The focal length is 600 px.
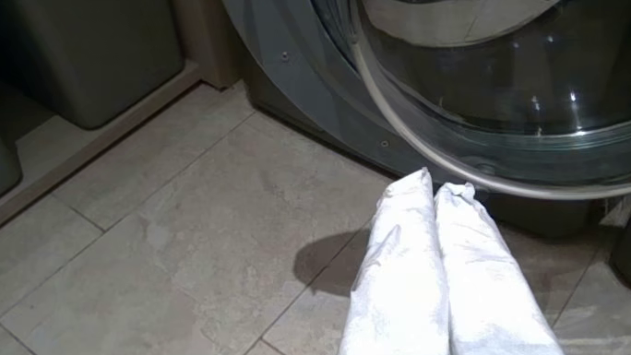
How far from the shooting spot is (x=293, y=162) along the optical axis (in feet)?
3.702

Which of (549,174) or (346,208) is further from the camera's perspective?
(346,208)

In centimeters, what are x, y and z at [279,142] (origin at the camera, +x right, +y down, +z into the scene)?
(-6.7, -6.5, 117.2)

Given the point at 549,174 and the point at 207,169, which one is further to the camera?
the point at 207,169

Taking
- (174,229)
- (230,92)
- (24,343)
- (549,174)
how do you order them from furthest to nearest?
(230,92), (174,229), (24,343), (549,174)

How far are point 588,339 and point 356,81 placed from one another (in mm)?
555

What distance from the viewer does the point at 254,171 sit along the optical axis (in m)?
1.120

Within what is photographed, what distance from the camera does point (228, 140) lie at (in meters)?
1.186

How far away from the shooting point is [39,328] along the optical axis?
91.6 centimetres

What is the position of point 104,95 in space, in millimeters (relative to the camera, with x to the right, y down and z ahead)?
(-377, -145, 1140)

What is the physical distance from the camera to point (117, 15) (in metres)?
1.081

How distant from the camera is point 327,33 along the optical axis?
519 millimetres

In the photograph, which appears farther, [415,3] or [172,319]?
[172,319]

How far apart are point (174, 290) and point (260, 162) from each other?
302mm

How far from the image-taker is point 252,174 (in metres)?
1.117

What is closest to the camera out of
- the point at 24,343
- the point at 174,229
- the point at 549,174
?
the point at 549,174

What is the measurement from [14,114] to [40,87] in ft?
0.313

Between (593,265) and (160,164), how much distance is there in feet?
2.569

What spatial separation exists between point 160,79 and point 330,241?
505 millimetres

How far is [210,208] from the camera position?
1065mm

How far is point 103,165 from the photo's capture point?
3.792 feet

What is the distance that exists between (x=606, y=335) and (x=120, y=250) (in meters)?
0.774

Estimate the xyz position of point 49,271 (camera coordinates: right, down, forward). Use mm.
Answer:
(-423, 152, 990)
